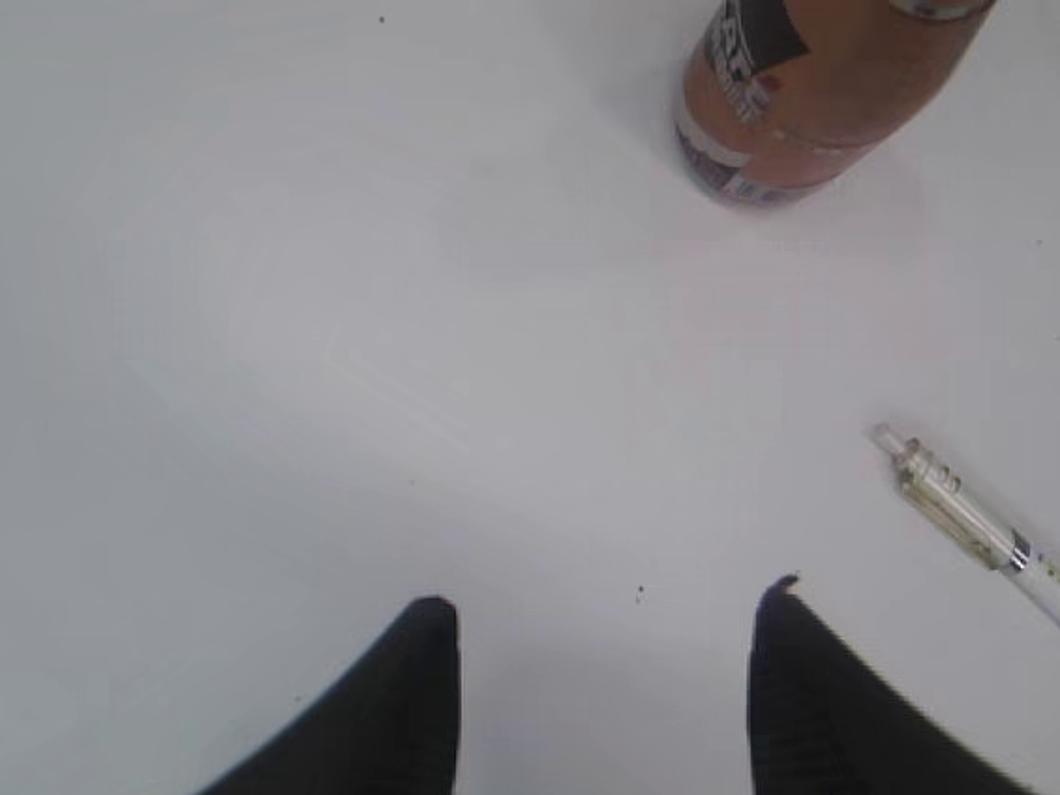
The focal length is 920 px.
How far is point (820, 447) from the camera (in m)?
0.29
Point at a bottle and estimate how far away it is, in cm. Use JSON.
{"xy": [796, 85], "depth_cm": 21.9}
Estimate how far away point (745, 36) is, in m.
0.23
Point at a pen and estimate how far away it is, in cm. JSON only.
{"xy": [929, 482], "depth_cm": 28.9}
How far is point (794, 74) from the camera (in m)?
0.22
